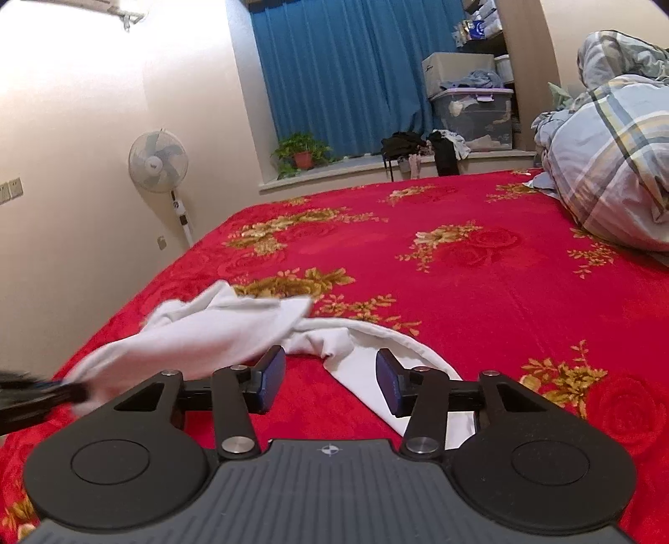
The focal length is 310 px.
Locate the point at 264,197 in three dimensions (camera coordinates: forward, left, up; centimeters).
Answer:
(211.6, 45.9, 57.5)

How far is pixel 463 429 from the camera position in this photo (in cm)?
24.2

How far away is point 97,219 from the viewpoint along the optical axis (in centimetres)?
144.6

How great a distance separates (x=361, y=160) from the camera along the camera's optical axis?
2288 mm

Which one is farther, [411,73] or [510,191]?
[411,73]

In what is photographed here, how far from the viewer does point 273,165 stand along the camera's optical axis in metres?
2.254

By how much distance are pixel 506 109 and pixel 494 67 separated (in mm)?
411

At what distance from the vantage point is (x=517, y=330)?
0.408 m

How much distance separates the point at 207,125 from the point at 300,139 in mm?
717

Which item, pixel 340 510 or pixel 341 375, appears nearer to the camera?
pixel 340 510

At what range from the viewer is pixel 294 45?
6.949 ft

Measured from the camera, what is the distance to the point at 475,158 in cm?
181.0

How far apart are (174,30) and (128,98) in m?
0.631

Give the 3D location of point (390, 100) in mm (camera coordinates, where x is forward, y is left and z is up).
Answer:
(2243, -499, 1468)

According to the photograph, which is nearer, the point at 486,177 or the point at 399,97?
the point at 486,177

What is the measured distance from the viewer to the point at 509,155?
1749mm

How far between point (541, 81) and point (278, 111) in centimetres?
209.2

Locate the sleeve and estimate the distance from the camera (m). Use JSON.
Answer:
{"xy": [362, 364], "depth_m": 0.412}
